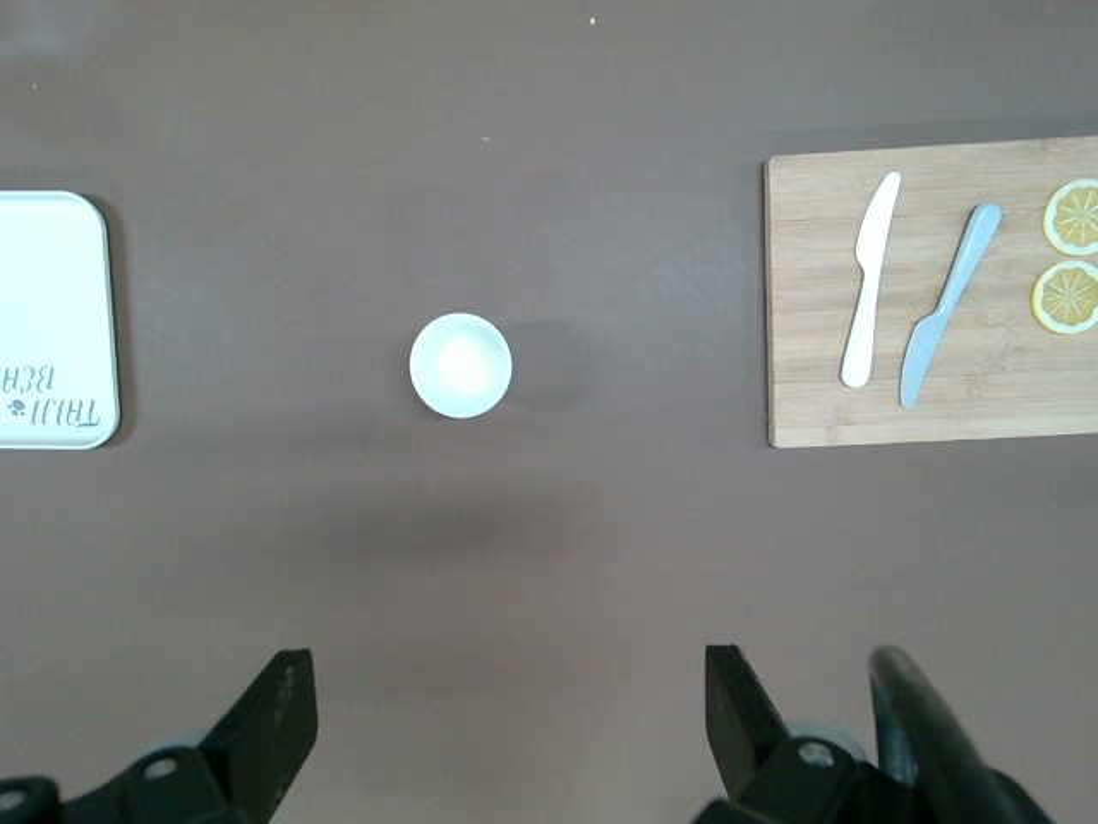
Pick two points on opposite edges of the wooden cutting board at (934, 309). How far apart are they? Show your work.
True size: about 23.9 cm
Edges: (928, 148), (940, 439)
Size in pixels = sqrt((940 - 928)^2 + (439 - 148)^2) = 291 px
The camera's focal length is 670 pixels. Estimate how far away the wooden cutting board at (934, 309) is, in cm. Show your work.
Depth = focal length * true size / size in pixels = 670 * 23.9 / 291 = 55.0 cm
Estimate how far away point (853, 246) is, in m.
0.539
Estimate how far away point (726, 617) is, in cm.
59.0
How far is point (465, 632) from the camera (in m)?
0.599
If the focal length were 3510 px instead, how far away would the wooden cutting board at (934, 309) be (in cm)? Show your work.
Depth = focal length * true size / size in pixels = 3510 * 23.9 / 291 = 288.3 cm
